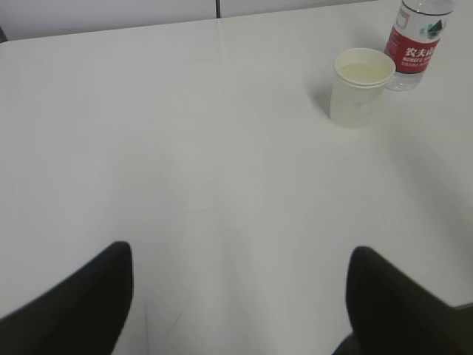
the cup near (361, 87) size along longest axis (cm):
9.6
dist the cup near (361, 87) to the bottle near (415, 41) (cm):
11.0
